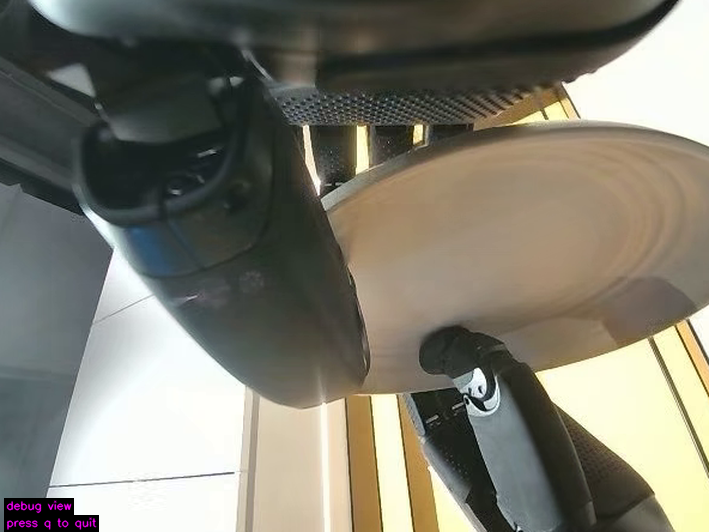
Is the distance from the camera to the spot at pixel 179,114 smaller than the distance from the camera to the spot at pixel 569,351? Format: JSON {"value": true}
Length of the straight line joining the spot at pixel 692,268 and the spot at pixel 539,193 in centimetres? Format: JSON {"value_cm": 10.0}
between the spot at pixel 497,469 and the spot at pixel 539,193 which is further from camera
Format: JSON {"value": "spot at pixel 497,469"}
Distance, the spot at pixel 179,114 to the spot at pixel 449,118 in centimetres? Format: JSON {"value_cm": 5.2}
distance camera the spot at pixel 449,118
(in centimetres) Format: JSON {"value_cm": 7.7}
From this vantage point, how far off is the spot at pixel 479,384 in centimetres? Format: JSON {"value_cm": 13.7}
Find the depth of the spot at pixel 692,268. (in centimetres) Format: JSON {"value_cm": 15.4}
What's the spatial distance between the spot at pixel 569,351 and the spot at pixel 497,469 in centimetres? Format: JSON {"value_cm": 9.0}
